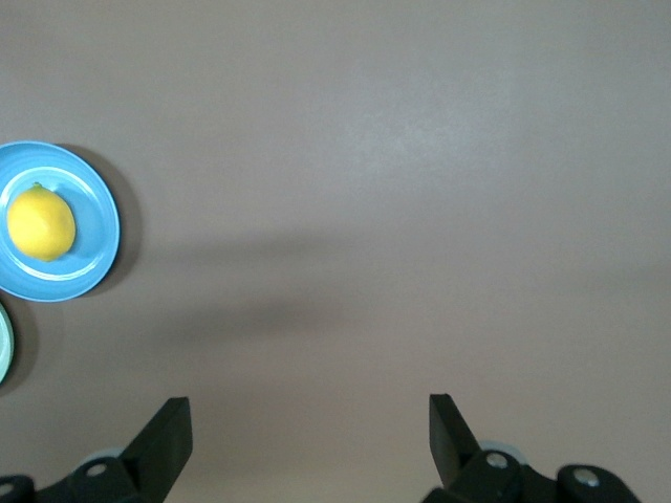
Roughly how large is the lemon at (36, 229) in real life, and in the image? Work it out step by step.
Real size ≈ 7.3 cm
Opposite edges: (18, 248), (65, 201)
Size in pixels = √((65 − 18)² + (248 − 201)²) = 66 px
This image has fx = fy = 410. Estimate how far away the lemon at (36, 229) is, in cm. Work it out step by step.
Depth = focal length × real size / size in pixels = 410 × 7.3 / 66 = 45.3 cm
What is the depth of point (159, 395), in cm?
55.9
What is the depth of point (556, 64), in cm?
47.9
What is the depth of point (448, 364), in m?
0.546
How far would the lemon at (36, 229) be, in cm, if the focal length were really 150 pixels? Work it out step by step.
Depth = focal length × real size / size in pixels = 150 × 7.3 / 66 = 16.6 cm
